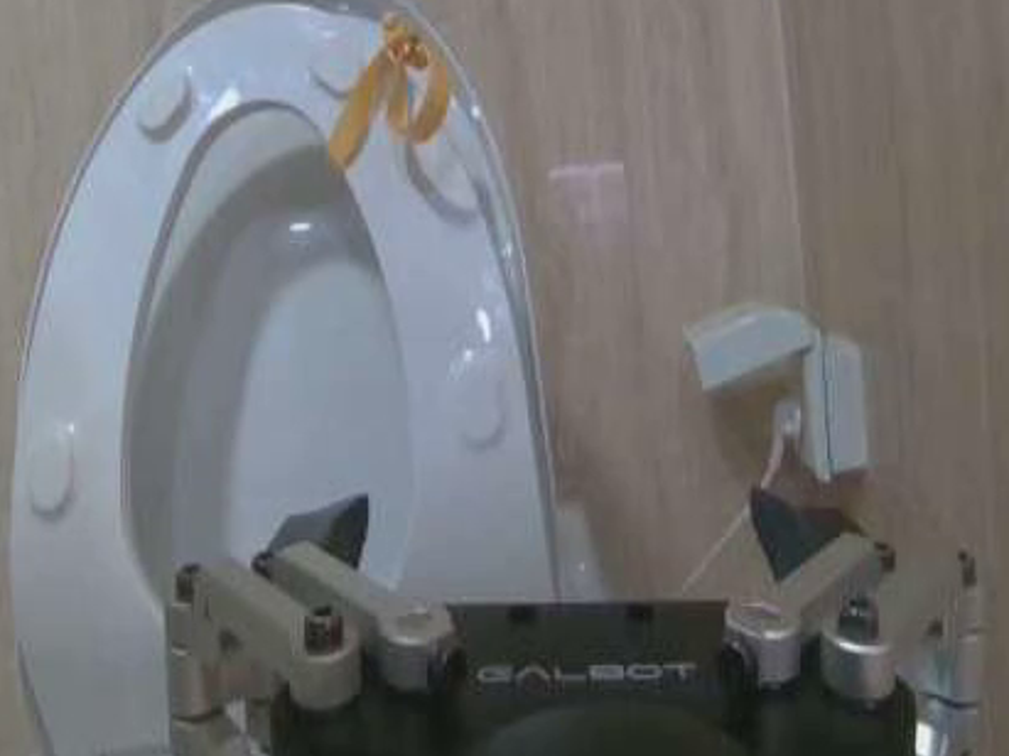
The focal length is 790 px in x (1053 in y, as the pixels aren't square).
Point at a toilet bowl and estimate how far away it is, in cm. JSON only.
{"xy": [276, 335], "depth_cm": 63.8}
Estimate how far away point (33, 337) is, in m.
0.563
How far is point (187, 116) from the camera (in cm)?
58.4
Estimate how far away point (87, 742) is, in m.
0.526
